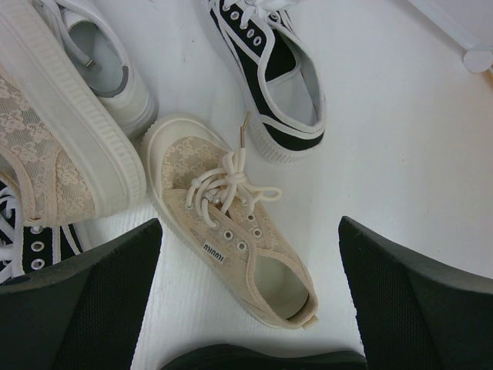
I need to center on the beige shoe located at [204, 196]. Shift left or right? left
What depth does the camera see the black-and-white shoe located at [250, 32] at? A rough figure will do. 281 millimeters
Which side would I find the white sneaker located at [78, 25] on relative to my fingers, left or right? left
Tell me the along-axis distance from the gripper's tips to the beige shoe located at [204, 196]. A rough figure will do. 87 millimeters
